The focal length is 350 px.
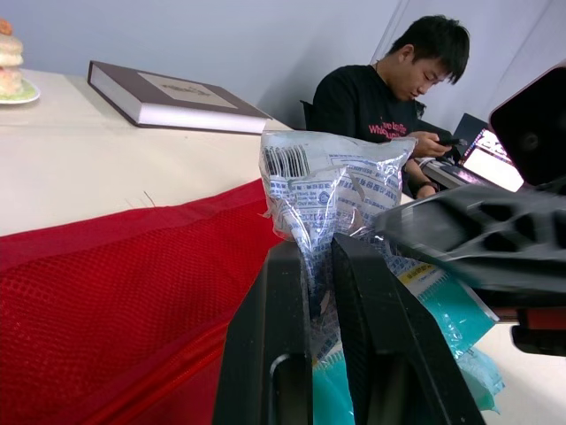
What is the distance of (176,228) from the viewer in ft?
0.883

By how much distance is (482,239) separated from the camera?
9.9 centimetres

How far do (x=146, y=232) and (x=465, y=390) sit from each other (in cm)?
23.6

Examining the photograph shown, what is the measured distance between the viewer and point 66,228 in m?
0.230

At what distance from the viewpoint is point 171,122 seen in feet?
1.621

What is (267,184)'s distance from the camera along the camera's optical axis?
0.351 ft

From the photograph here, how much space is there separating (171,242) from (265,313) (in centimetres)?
20.2

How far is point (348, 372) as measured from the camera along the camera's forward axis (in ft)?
0.244

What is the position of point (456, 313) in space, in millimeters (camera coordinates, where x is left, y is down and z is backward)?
(-49, 29, -98)

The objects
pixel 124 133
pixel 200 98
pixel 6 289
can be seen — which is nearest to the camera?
pixel 6 289

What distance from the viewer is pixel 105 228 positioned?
0.244m

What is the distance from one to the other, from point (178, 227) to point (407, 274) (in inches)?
8.07

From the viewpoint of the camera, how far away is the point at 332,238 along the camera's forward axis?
0.098m

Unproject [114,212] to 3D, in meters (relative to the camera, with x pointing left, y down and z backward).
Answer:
(0.133, 0.000, -0.271)

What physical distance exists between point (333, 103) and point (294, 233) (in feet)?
3.029

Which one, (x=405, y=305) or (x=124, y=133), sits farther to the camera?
(x=124, y=133)

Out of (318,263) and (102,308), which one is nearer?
(318,263)

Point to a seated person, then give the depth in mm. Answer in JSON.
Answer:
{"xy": [389, 98], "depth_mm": 1006}
